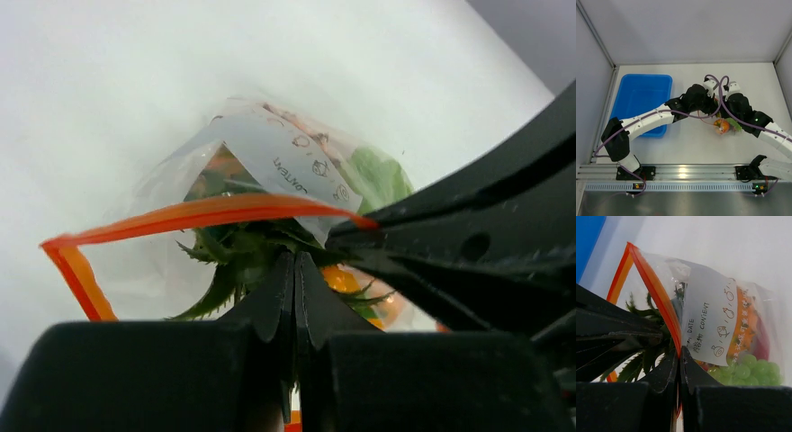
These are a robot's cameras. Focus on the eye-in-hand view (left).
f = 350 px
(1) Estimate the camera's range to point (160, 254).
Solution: 31.9 cm from the camera.
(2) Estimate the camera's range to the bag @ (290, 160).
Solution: 17.0 cm from the camera.
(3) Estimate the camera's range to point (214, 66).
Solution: 36.4 cm from the camera.
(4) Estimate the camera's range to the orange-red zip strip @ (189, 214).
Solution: 12.4 cm from the camera.
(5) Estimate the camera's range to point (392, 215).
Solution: 12.9 cm from the camera.
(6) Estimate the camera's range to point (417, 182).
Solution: 39.9 cm from the camera.
